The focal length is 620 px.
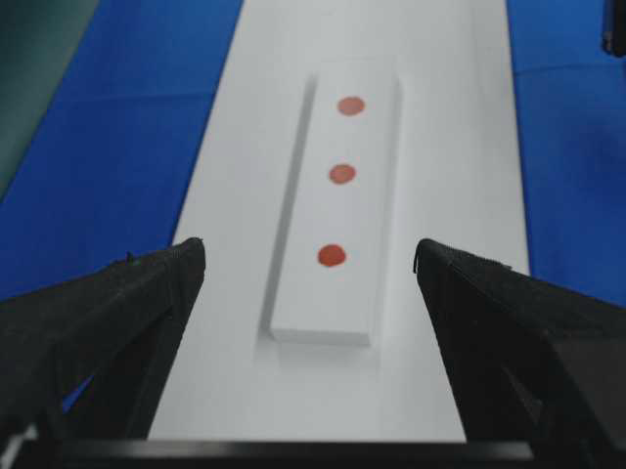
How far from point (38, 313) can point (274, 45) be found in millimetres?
440

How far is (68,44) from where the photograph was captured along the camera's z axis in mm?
558

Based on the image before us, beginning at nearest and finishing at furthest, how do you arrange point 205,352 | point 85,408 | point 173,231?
point 85,408 < point 205,352 < point 173,231

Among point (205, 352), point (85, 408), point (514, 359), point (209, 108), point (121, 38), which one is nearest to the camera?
point (514, 359)

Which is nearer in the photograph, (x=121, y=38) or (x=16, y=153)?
(x=16, y=153)

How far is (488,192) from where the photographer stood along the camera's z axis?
0.387m

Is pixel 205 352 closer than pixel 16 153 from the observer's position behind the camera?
Yes

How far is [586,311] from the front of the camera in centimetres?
10.4

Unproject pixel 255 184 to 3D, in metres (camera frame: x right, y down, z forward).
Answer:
(-0.032, -0.032, 0.426)

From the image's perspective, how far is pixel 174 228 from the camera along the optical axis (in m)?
0.419

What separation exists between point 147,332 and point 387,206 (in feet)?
0.876

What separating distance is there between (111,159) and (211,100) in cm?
9.0

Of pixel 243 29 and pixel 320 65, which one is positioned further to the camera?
pixel 243 29

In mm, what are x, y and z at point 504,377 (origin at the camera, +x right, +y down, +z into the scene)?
(42, 31, 130)

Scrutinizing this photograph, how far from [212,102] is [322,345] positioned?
23.1 cm

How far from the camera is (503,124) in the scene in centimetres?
41.6

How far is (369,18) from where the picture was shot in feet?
1.665

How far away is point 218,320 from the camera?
36.9 cm

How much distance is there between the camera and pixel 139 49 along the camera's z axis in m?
0.544

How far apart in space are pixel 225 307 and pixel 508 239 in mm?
172

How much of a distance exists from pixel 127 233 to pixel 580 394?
373mm

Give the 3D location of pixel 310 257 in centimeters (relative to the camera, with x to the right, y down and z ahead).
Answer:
(0.5, 1.5, 36.2)

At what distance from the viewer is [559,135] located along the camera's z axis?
0.405 meters
